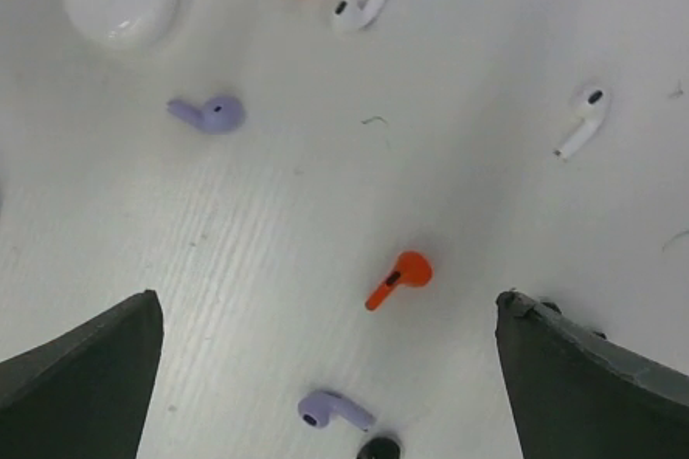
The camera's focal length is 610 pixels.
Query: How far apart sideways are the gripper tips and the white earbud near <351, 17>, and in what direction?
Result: right 0.9 cm
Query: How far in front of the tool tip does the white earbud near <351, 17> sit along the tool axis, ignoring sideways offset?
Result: 14.8 cm
